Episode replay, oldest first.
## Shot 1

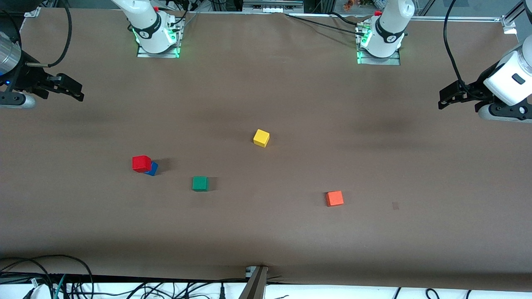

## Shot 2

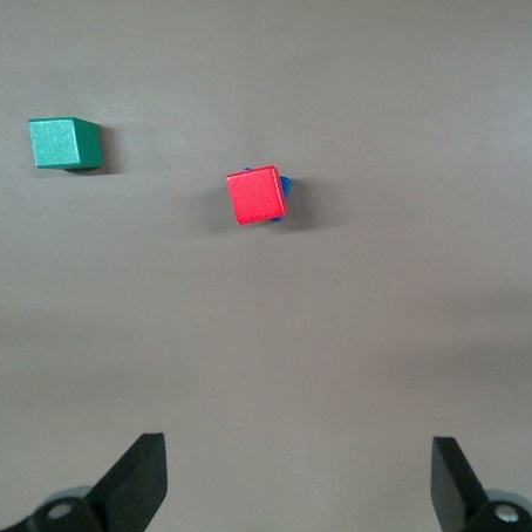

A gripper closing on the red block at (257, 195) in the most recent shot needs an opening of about 2 inches.
